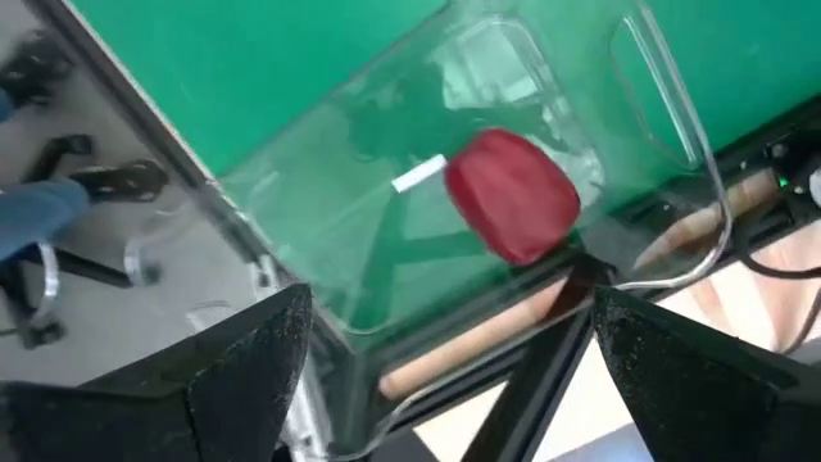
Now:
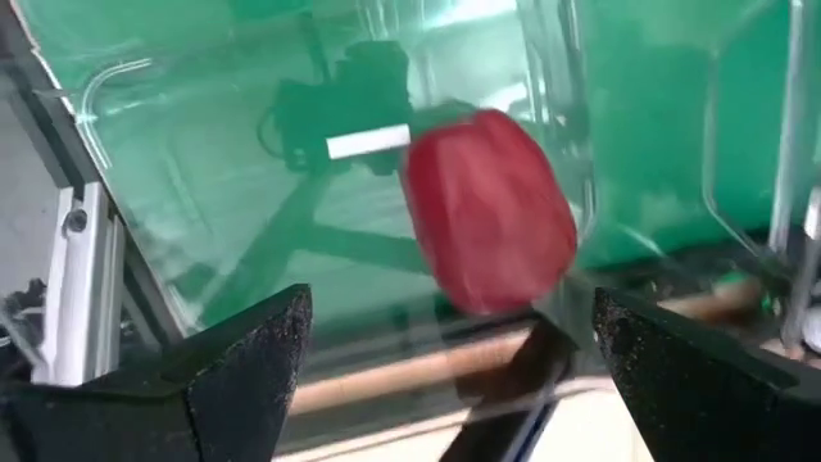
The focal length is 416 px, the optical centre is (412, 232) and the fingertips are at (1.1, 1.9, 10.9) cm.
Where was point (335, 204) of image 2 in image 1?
[413, 222]
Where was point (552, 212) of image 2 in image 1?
[552, 182]
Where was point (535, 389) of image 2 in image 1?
[578, 301]
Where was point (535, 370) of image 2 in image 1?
[576, 289]
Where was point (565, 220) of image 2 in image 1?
[564, 184]
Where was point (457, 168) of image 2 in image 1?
[477, 176]
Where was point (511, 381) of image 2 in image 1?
[565, 301]
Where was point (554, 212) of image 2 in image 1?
[554, 182]
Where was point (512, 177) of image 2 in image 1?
[514, 170]
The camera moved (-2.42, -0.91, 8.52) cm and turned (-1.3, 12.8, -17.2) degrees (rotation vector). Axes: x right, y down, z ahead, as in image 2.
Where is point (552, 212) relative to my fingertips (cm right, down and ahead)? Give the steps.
Same point in image 1: (552, 182)
Lens distortion: small
Without the rotation = (552, 182) rotated by (1.3, -12.8, 17.2) degrees = (465, 203)
Shift in x = 465 - 552 = -87 px
Pixels from centre = 465 - 412 = 53 px
Depth = (focal length × move right - pixels from centre × move ahead) / shift = (416 × (-2.42) - 53 × 8.52) / (-87) = (-1006.72 - 451.56) / (-87) = -1458.28 / (-87) = 16.8 cm
Right of the camera = (x - centre x) × depth / focal length = (552 - 412) × 16.8 / 416 = 5.7 cm
Down from the camera = (y - centre y) × depth / focal length = (212 - 232) × 16.8 / 416 = -0.8 cm
From the fingertips = (right, down, depth) - fingertips = (5.7, -0.8, 16.8) - (1.1, 1.9, 10.9) = (4.6, -2.7, 5.9) cm
Would the fingertips close on that exact spot? no
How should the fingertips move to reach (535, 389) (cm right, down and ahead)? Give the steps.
Same point in image 1: (578, 301)
Lens distortion: small
Without the rotation = (578, 301) rotated by (1.3, -12.8, 17.2) degrees = (454, 318)
Shift in x = 454 - 535 = -81 px
Pixels from centre = 454 - 412 = 42 px
Depth = (focal length × move right - pixels from centre × move ahead) / shift = (416 × (-2.42) - 42 × 8.52) / (-81) = (-1006.72 - 357.84) / (-81) = -1364.56 / (-81) = 16.8 cm
Right of the camera = (x - centre x) × depth / focal length = (535 - 412) × 16.8 / 416 = 5.0 cm
Down from the camera = (y - centre y) × depth / focal length = (389 - 232) × 16.8 / 416 = 6.3 cm
From the fingertips = (right, down, depth) - fingertips = (5.0, 6.3, 16.8) - (1.1, 1.9, 10.9) = (3.9, 4.4, 5.9) cm
Would the fingertips close on that exact spot? no
